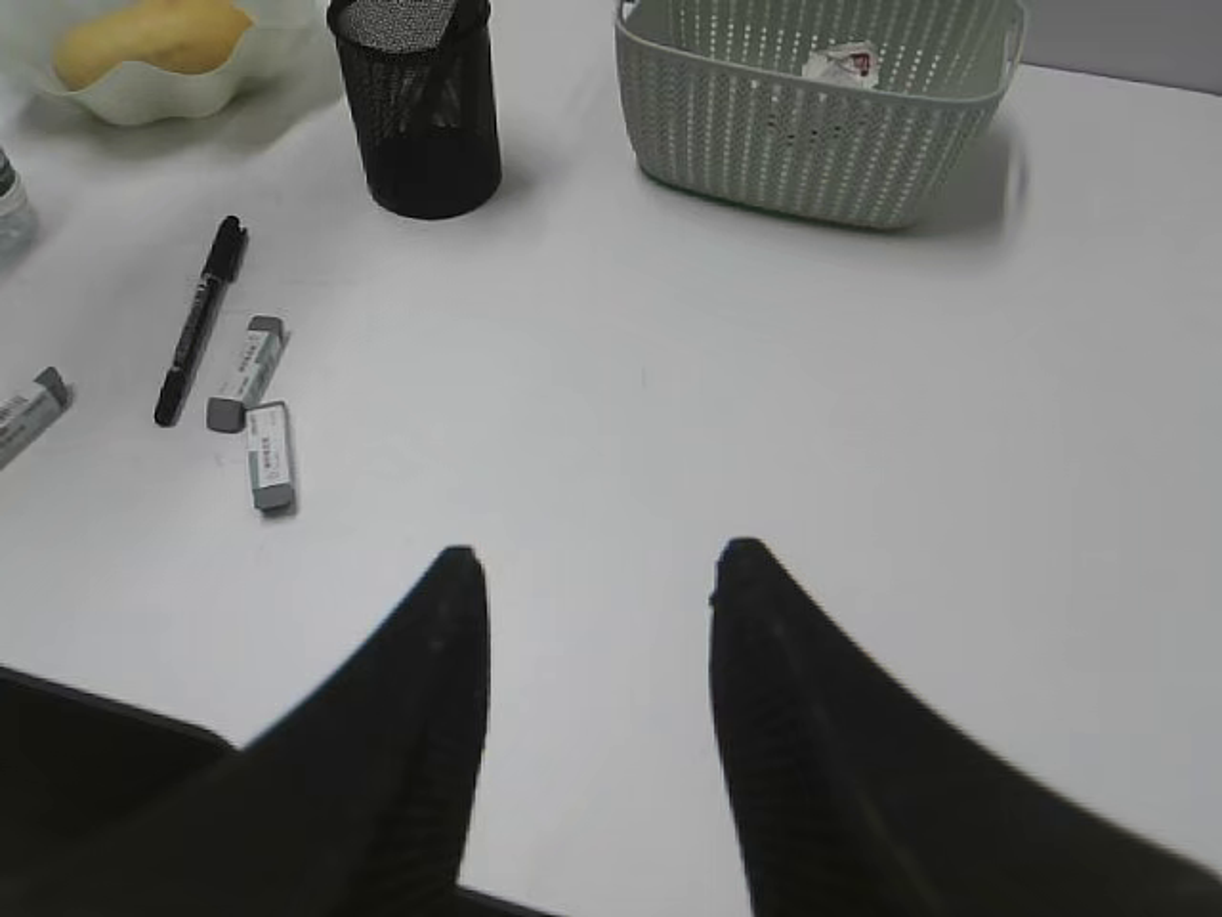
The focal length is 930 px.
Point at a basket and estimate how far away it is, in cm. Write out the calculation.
Pixel: (802, 134)
Edges: (623, 115), (993, 115)
Apparent size = 993 − 623 = 370 px
Real size ≈ 18.5 cm
Depth = focal length × real size / apparent size = 930 × 18.5 / 370 = 46.5 cm
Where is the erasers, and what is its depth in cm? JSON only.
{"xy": [273, 457], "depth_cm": 39.6}
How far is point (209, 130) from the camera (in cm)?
55.4
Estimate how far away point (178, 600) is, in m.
0.366
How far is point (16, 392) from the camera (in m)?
0.430
